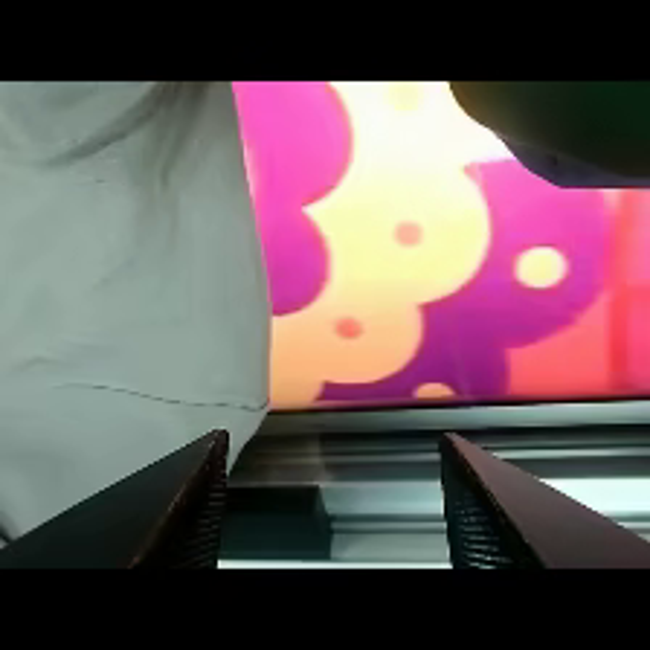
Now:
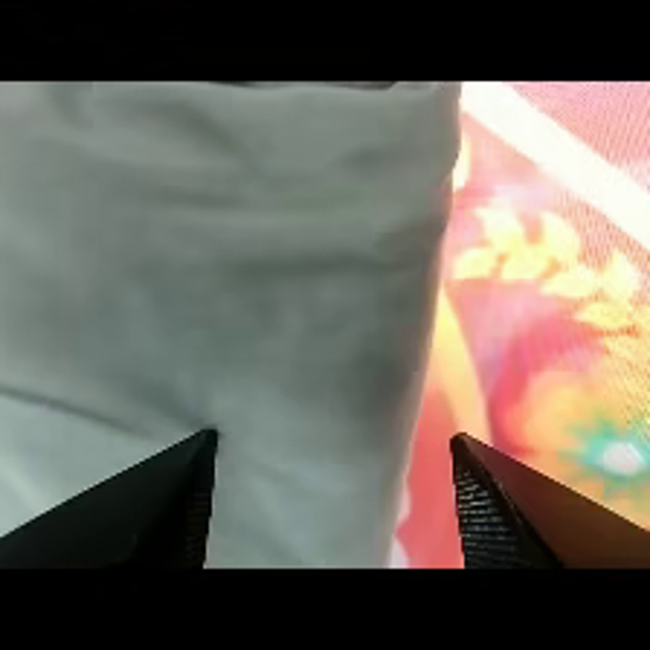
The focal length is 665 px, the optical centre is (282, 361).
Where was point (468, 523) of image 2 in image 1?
on the gripper
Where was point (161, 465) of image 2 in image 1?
on the gripper
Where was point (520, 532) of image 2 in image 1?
on the gripper
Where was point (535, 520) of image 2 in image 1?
on the gripper
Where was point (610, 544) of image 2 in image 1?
on the gripper
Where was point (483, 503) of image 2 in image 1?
on the gripper
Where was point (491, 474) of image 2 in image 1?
on the gripper
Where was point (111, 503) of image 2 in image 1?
on the gripper
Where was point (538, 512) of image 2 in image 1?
on the gripper
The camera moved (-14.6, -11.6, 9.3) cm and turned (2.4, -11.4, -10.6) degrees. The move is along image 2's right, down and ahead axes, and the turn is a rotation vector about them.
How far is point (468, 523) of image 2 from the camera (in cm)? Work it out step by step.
Match in image 1: it moves with the camera, so can't triangulate
Estimated depth ≈ 15.3 cm
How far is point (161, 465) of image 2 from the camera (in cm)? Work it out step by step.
Match in image 1: it moves with the camera, so can't triangulate
Estimated depth ≈ 13.8 cm
